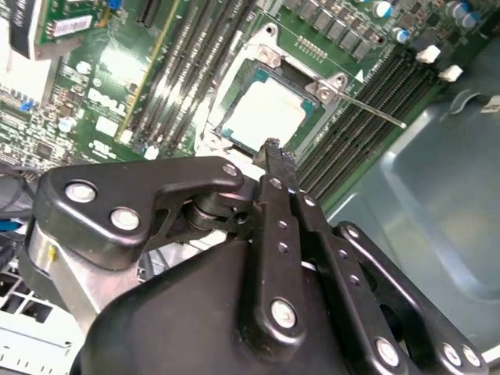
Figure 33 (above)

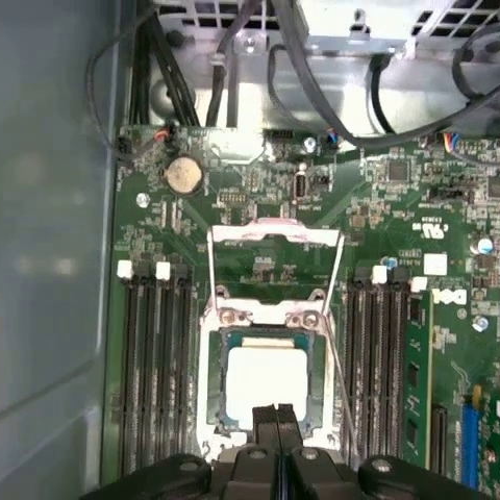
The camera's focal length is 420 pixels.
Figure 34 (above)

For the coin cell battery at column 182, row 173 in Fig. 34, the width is 2.2 centimeters.
